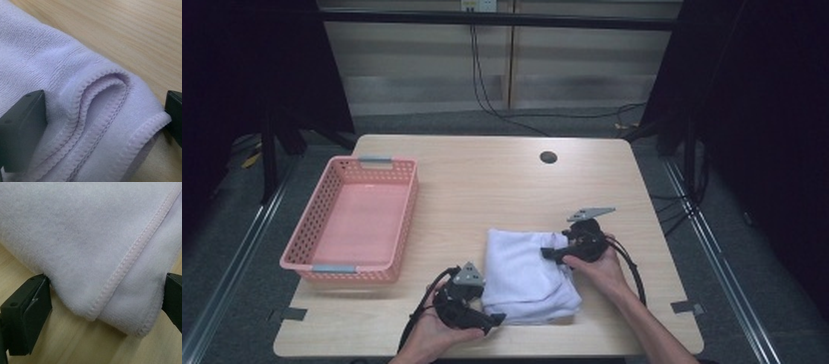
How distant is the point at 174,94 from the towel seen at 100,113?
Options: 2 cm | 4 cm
4 cm
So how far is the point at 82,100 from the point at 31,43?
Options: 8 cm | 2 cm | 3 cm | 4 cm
8 cm
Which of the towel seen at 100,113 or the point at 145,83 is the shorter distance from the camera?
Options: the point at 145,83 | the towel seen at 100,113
the towel seen at 100,113
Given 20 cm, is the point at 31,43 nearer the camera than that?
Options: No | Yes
Yes
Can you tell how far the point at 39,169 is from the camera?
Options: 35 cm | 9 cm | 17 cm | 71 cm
9 cm
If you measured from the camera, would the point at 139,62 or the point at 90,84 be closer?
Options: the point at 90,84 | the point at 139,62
the point at 90,84
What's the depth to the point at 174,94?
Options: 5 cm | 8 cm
8 cm
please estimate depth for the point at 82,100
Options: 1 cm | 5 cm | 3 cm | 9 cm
9 cm
